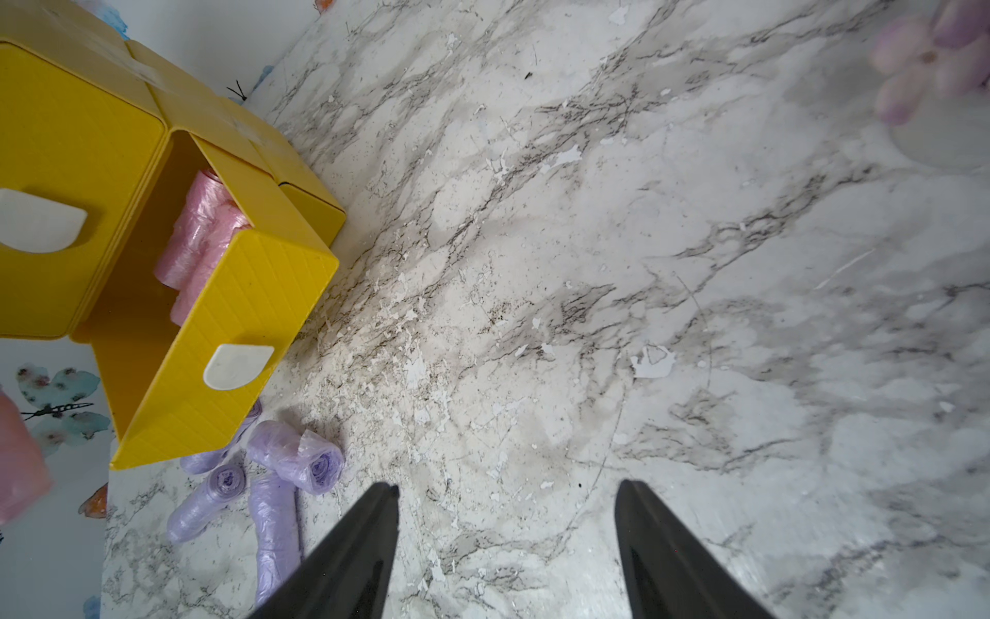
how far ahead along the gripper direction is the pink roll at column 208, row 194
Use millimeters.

225 millimeters

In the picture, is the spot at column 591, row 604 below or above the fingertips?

below

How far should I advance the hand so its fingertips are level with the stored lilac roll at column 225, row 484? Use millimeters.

183 millimeters

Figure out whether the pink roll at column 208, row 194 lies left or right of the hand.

left

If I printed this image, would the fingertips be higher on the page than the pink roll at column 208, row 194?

no

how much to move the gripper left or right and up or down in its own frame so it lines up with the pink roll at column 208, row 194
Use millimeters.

238 millimeters left and 39 millimeters up

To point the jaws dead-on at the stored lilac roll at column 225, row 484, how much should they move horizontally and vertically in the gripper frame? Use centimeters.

28.9 centimeters left and 23.0 centimeters down

